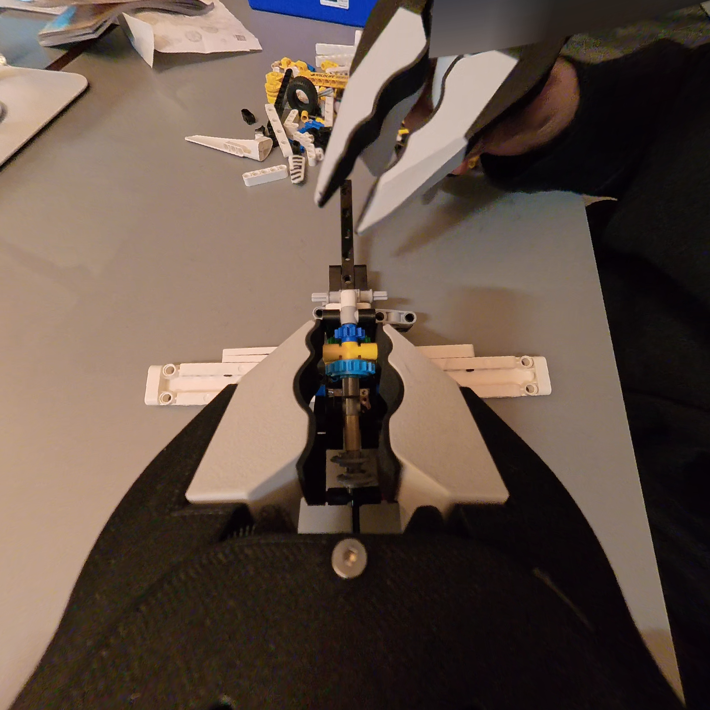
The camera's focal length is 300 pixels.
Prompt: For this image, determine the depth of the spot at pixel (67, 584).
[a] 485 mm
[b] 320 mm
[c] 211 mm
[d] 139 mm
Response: [d] 139 mm

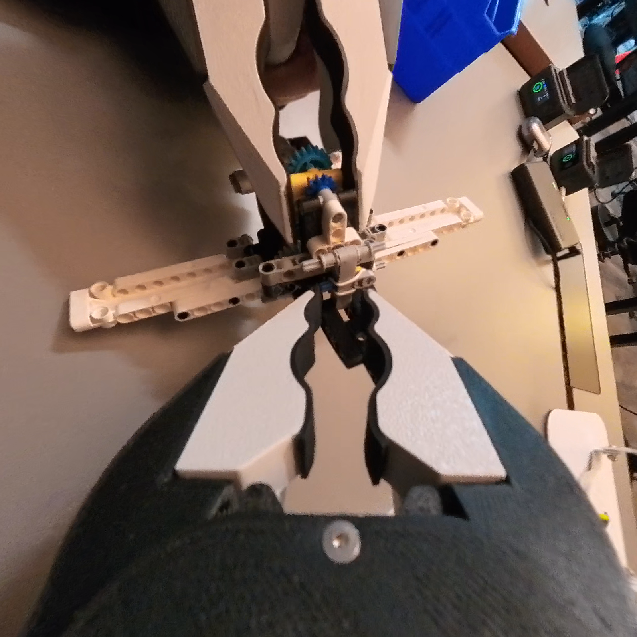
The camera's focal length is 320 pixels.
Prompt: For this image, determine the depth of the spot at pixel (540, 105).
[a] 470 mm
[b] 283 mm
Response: [a] 470 mm

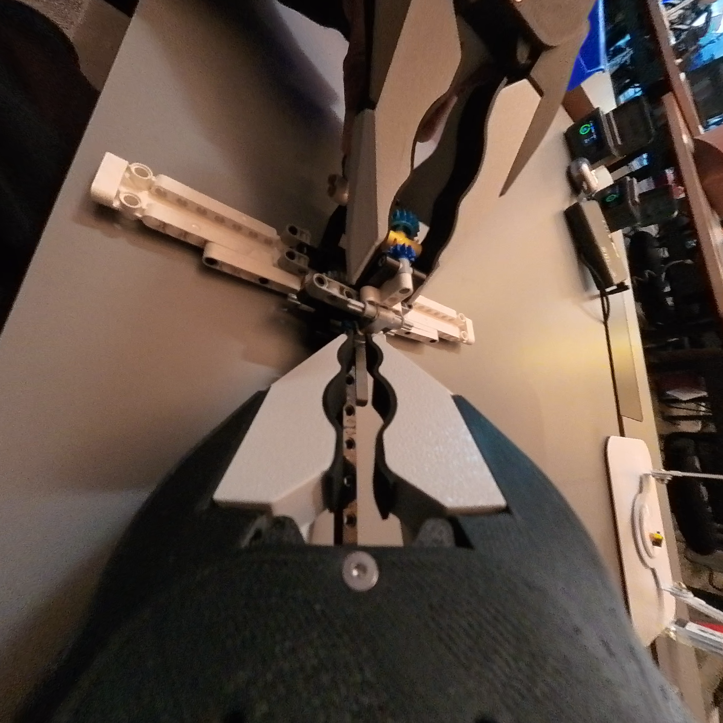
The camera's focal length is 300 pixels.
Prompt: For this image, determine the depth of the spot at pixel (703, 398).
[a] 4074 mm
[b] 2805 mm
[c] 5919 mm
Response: [b] 2805 mm

